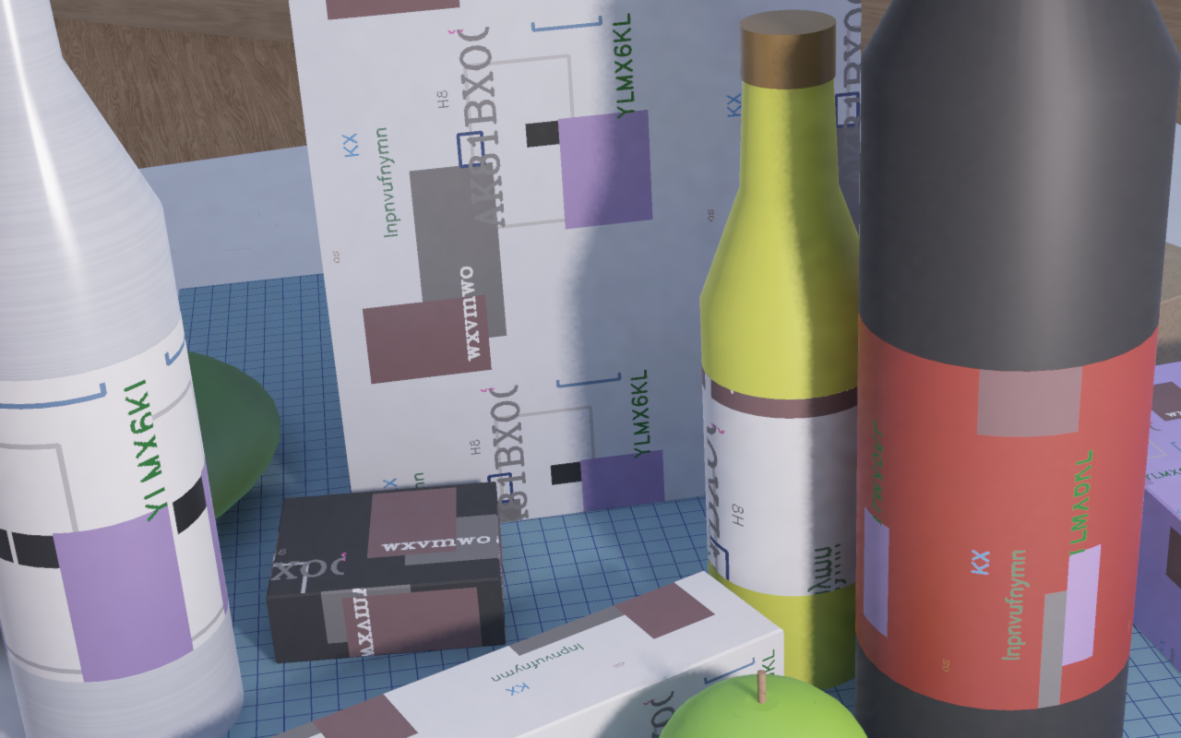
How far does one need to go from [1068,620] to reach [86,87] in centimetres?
398.1

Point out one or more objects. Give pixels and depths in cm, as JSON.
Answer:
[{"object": "box", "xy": [387, 573], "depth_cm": 66.8}]

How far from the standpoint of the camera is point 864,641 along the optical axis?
0.586m

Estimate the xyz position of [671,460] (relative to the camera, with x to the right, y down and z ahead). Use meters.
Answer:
(0.034, 0.038, 0.754)

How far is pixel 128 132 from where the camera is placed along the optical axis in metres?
3.895

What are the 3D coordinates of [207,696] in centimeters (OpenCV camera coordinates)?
(-13.1, 11.2, 62.1)

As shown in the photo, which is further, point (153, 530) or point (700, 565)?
point (700, 565)

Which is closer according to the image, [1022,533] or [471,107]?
[1022,533]

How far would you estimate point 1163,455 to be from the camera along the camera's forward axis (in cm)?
65.8

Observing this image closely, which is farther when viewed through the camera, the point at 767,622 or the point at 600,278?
the point at 600,278

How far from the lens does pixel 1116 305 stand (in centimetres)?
50.4

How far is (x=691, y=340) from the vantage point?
733 mm

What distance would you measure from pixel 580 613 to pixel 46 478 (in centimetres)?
21.6

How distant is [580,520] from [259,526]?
0.444 ft

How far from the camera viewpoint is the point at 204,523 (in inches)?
23.90

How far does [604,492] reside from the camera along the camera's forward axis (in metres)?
0.756

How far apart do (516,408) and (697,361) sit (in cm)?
7.6

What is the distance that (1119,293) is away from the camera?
503 millimetres
